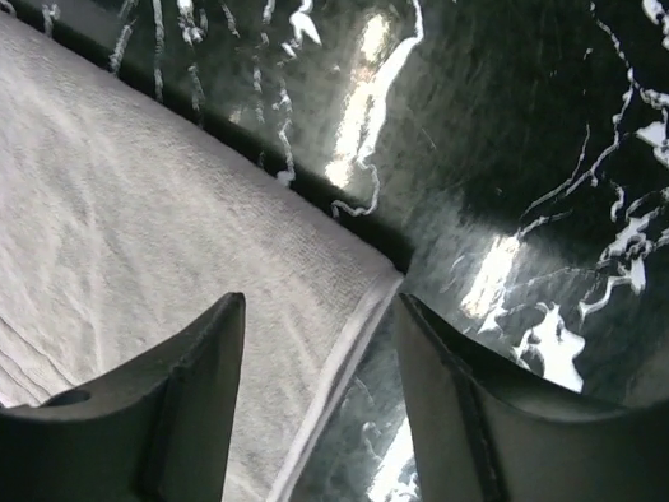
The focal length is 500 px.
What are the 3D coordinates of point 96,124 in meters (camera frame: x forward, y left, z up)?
(0.233, 0.114, 0.060)

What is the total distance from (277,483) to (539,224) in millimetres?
225

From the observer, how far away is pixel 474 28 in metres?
0.148

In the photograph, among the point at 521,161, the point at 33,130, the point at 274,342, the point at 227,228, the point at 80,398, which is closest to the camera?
the point at 80,398

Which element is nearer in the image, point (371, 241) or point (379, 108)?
point (379, 108)

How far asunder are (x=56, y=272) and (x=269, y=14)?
0.228 metres

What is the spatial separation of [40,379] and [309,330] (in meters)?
0.294

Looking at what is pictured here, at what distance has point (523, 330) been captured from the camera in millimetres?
180

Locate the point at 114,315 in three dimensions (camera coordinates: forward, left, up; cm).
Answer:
(29.3, 13.1, -3.8)

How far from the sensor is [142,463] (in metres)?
0.066

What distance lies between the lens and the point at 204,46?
199 millimetres

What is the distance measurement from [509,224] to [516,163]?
0.021 meters

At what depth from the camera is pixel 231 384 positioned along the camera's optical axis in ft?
0.411

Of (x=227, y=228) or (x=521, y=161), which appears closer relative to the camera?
(x=521, y=161)

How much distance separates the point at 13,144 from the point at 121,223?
96mm

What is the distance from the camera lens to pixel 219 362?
0.111 metres

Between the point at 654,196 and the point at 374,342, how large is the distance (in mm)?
120

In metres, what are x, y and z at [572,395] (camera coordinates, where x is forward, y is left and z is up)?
(0.076, -0.036, -0.022)

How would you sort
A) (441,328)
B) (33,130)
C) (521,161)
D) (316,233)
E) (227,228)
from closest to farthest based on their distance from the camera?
1. (441,328)
2. (521,161)
3. (316,233)
4. (227,228)
5. (33,130)

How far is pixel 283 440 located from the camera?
0.276m

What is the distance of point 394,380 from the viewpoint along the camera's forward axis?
8.69 inches

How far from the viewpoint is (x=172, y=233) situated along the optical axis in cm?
24.4
